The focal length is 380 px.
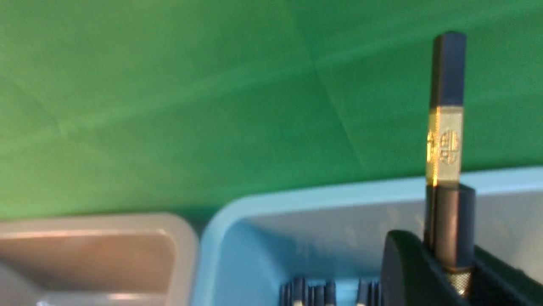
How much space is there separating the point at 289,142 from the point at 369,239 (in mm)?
81

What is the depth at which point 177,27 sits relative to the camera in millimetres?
168

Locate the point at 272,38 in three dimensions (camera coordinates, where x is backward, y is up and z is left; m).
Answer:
(-0.171, 0.054, 0.003)

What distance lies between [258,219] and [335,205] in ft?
0.165

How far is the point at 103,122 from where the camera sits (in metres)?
0.223

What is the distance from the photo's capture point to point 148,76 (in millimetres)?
193

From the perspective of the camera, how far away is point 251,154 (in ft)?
0.773

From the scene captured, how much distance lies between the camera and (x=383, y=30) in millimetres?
164

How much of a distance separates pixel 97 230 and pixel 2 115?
8.9cm

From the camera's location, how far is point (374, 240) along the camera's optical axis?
244mm

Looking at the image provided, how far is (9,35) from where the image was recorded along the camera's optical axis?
0.177 m

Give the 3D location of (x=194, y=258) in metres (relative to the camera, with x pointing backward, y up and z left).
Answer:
(-0.220, -0.056, 0.049)

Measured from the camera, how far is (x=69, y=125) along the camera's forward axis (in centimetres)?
22.7

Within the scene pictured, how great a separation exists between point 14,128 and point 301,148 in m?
0.174

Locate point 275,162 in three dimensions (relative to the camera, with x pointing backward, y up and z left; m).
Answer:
(-0.241, -0.002, 0.003)

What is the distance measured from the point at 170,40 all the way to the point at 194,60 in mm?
14

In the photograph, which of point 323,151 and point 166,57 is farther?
point 323,151

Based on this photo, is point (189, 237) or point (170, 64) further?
point (189, 237)

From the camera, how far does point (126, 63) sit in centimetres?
18.8

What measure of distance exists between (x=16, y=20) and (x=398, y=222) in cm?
21.8
